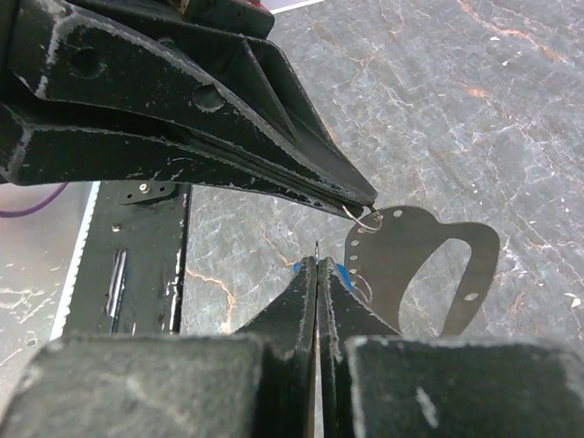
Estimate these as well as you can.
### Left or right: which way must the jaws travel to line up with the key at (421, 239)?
right

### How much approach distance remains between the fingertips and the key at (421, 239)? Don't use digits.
one hundred thirty millimetres

